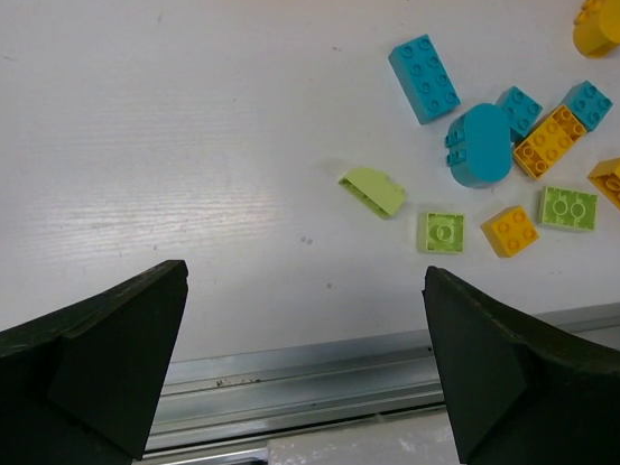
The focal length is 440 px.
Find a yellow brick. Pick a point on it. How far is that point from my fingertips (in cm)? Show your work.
Where the fingertips would meet: pixel (302, 275), depth: about 14.9 cm
Yellow brick: pixel (511, 232), depth: about 35.5 cm
Forward = object depth - fingertip depth = 35.5 - 14.9 = 20.6 cm
Right of the fingertips: about 16.1 cm
Down from the fingertips: about -1.1 cm
Straight-line distance = sqrt(forward^2 + right^2 + down^2) = sqrt(20.6^2 + 16.1^2 + (-1.1)^2) = 26.2 cm
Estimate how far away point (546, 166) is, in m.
0.361
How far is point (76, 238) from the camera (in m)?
0.331
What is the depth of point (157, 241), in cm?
33.8
